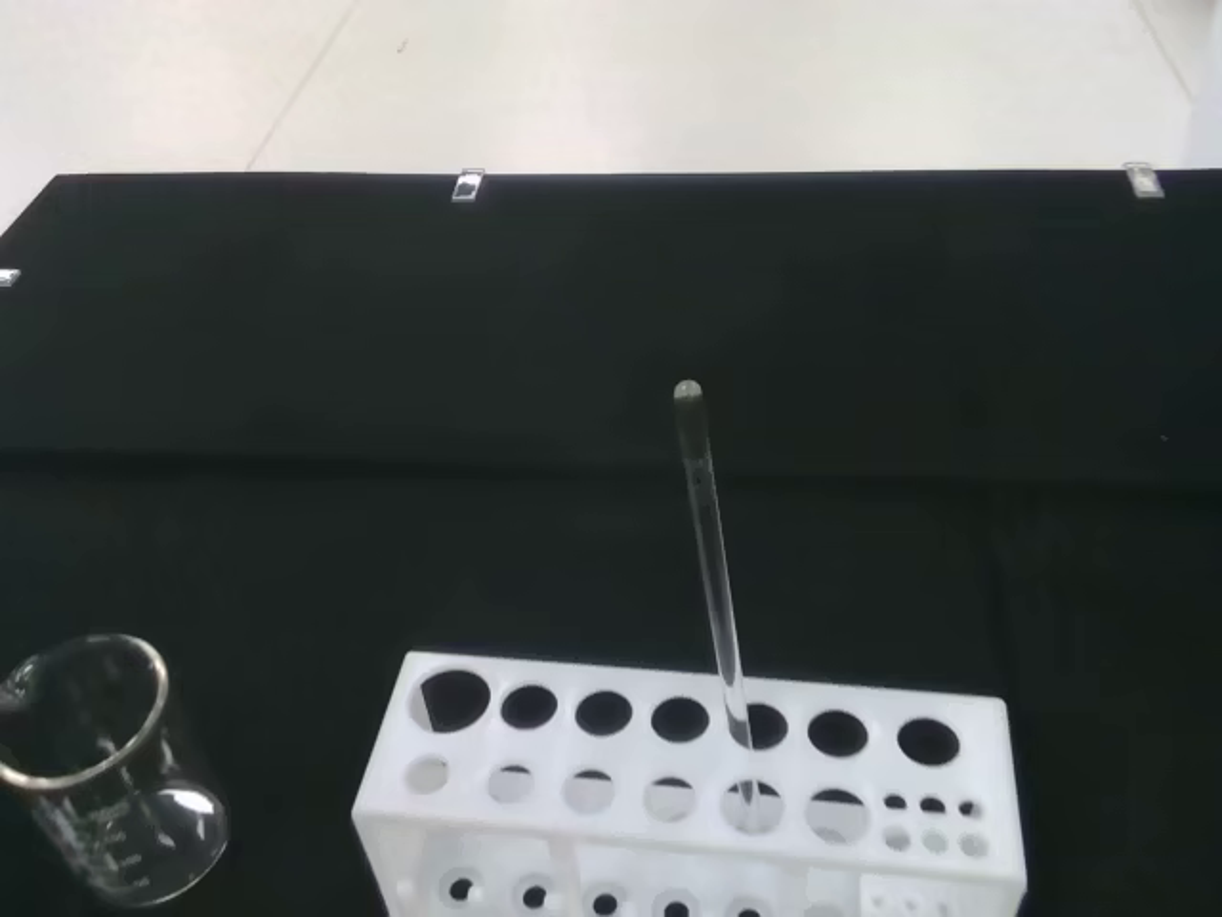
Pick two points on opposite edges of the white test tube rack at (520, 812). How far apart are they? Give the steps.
True size: about 22.6 cm
Opposite edges: (363, 785), (1014, 785)
Apparent size = 1014 - 363 = 651 px
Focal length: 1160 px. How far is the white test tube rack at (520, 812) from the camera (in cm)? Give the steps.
Depth = focal length * true size / apparent size = 1160 * 22.6 / 651 = 40.3 cm
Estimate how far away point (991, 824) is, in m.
0.39
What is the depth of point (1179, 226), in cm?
80.3
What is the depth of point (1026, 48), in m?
2.46
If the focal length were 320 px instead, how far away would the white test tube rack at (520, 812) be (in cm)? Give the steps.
Depth = focal length * true size / apparent size = 320 * 22.6 / 651 = 11.1 cm
